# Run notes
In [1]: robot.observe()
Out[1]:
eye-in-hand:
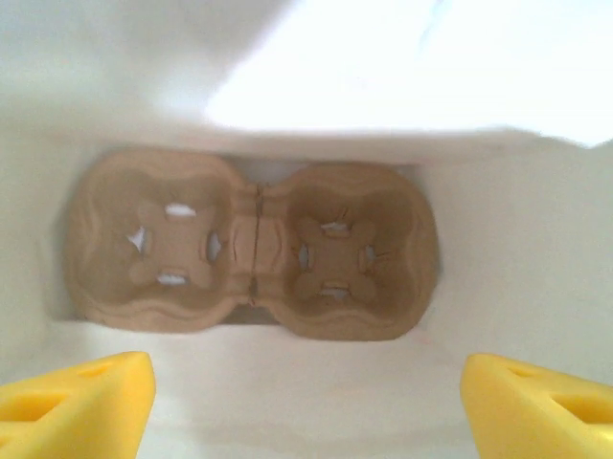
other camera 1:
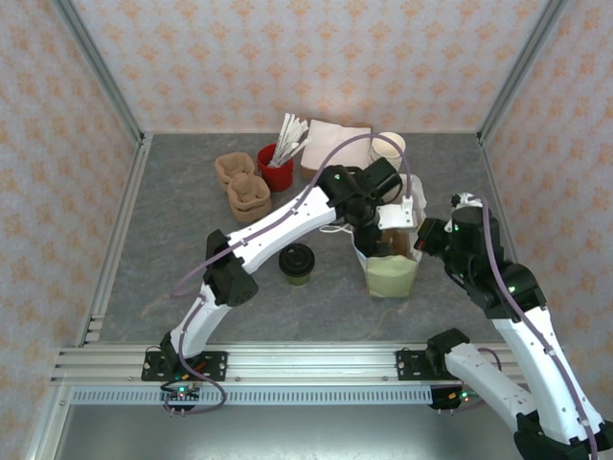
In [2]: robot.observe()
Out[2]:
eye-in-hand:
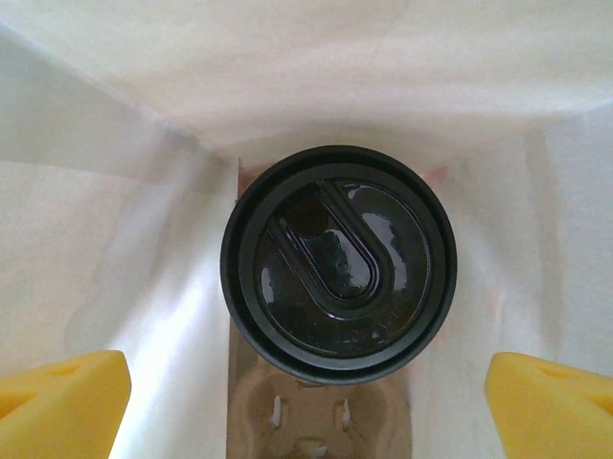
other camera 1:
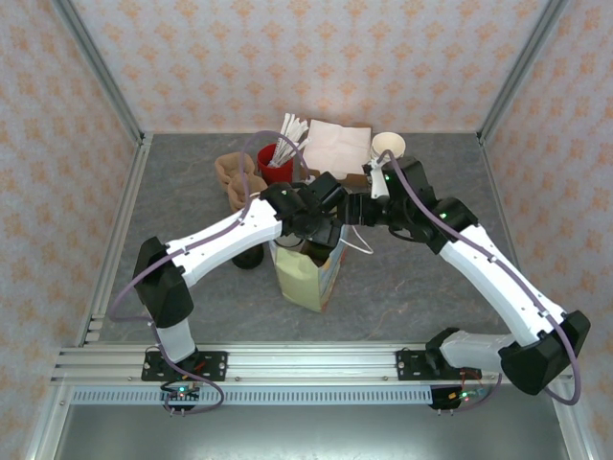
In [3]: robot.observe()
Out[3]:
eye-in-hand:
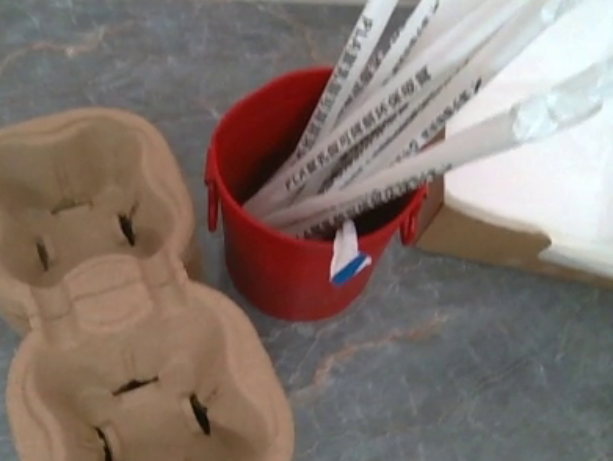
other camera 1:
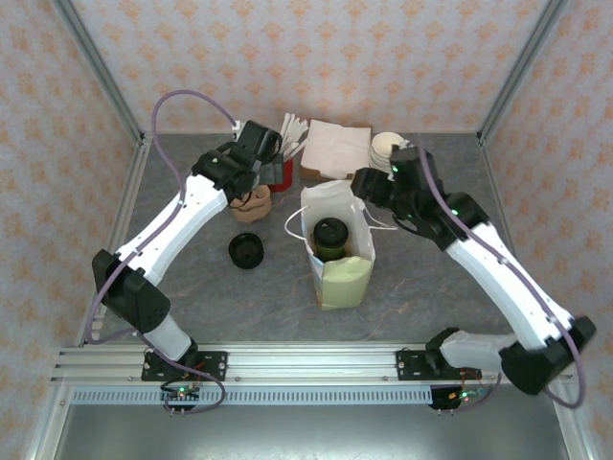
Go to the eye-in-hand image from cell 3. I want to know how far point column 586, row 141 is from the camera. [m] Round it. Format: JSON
{"result_m": 0.39}

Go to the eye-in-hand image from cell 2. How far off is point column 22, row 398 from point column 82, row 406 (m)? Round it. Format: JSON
{"result_m": 0.01}

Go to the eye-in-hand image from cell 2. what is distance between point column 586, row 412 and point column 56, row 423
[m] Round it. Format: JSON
{"result_m": 0.09}

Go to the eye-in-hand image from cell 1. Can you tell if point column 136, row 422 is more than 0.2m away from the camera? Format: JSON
{"result": false}

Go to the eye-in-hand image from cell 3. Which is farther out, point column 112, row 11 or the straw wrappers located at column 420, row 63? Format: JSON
{"result": "point column 112, row 11"}

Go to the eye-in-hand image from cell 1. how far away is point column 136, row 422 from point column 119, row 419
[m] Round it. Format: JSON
{"result_m": 0.01}

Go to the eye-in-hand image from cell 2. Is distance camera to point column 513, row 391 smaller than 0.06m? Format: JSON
{"result": false}

